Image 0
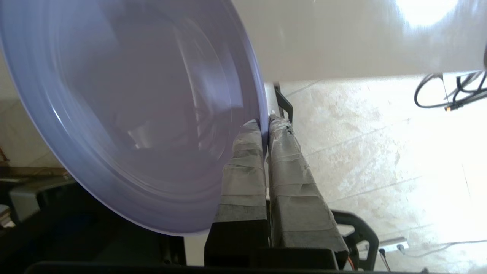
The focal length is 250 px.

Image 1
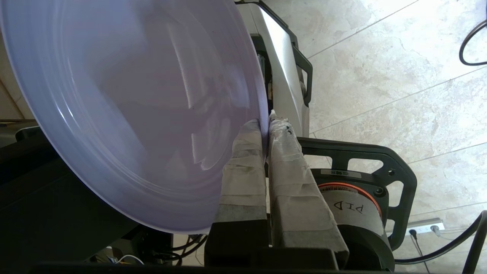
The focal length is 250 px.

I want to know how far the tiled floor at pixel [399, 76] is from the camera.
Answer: ~37.1 inches
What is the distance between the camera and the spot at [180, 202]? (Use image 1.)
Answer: ~7.8 inches
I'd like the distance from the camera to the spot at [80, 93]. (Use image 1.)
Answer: ~7.6 inches
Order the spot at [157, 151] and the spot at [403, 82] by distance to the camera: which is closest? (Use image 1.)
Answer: the spot at [157, 151]
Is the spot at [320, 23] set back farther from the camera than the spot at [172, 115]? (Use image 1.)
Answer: yes
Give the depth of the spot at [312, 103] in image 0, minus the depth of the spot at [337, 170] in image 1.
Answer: 32.7 inches
